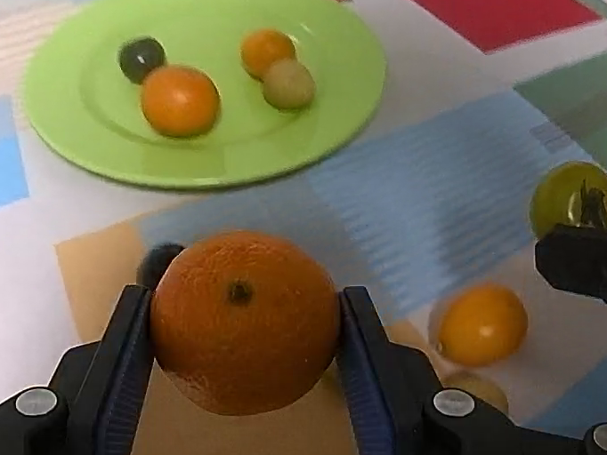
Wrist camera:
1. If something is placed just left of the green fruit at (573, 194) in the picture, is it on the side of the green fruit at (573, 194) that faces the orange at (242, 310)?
yes
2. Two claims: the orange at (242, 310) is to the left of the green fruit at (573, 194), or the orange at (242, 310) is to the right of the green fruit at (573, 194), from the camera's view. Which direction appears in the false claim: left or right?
right
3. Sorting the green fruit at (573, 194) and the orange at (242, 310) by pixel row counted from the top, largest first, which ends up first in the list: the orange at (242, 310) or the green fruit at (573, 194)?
the orange
